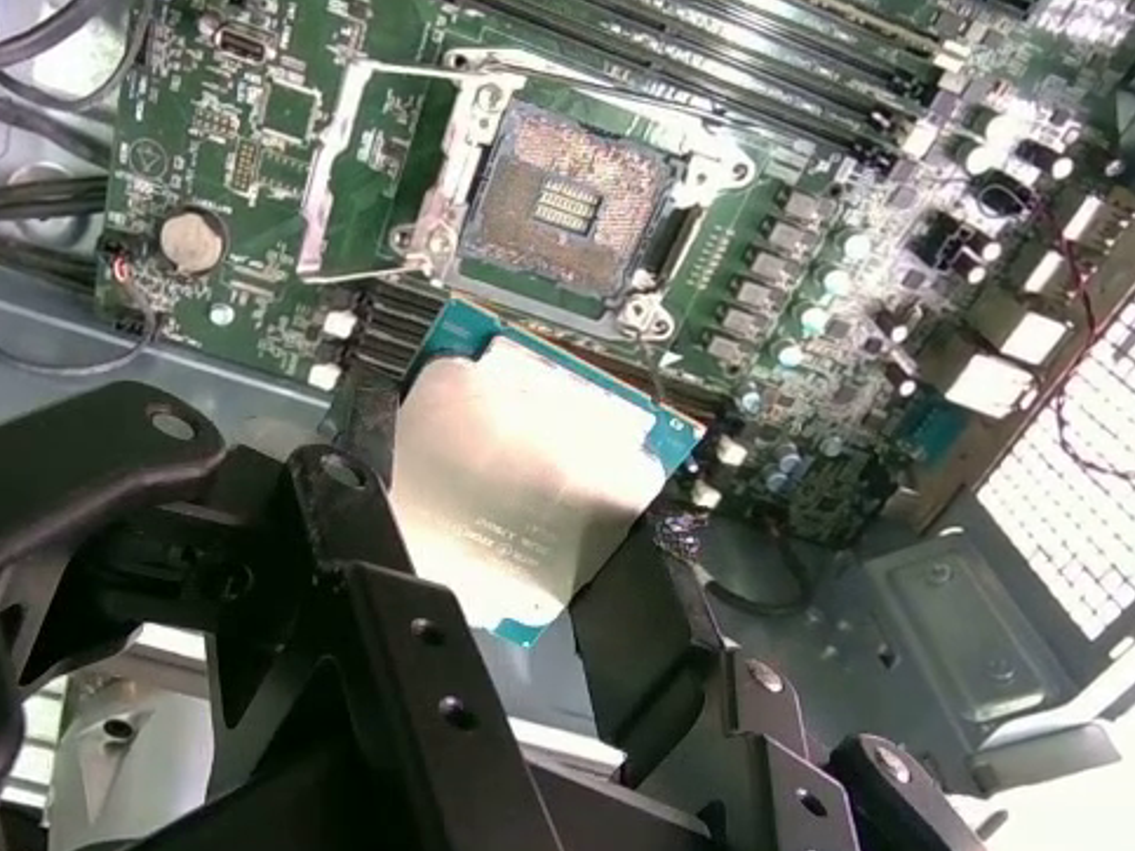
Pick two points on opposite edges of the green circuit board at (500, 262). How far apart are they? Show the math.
Real span ≈ 29.4 cm
Edges: (132, 262), (1013, 262)
Apparent span = 1013 - 132 = 881 px
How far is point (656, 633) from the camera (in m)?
0.13
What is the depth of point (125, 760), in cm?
41.9
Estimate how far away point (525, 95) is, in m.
0.28
